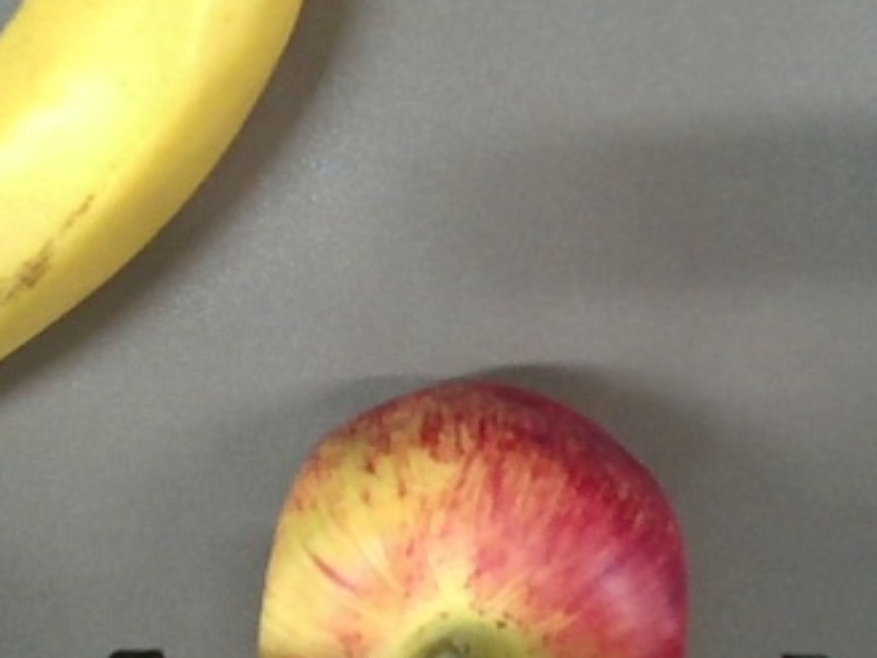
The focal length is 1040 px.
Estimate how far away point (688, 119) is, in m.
0.193
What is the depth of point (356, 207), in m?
0.197
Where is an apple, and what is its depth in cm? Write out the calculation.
Pixel: (471, 624)
Opposite edges: (258, 627), (685, 627)
Apparent size = 685 - 258 = 427 px
Real size ~ 6.1 cm
Distance from the camera = focal length * real size / apparent size = 1040 * 6.1 / 427 = 14.9 cm
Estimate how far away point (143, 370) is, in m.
0.203
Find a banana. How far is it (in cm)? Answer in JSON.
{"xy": [22, 124], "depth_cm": 15.9}
